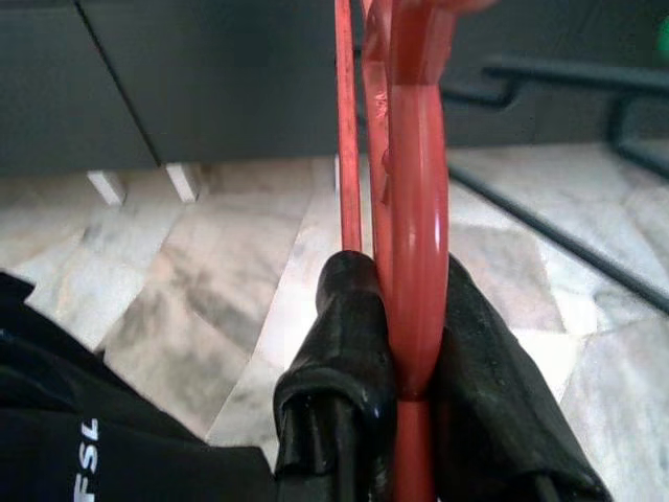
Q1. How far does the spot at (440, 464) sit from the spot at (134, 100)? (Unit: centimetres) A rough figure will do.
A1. approx 86 centimetres

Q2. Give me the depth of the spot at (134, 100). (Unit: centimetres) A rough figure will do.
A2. 77 centimetres or so.

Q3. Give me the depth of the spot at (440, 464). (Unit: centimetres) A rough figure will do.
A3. I'd estimate 6 centimetres.

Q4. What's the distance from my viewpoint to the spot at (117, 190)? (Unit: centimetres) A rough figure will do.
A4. 109 centimetres or so.

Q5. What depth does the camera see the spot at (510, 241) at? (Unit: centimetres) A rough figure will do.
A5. 103 centimetres.

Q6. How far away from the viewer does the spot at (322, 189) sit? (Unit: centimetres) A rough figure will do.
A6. The camera is 114 centimetres from the spot at (322, 189).

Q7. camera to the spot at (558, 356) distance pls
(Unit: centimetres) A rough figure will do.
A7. It's about 86 centimetres away.

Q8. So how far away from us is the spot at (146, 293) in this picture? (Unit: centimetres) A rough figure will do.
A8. It's about 97 centimetres away.

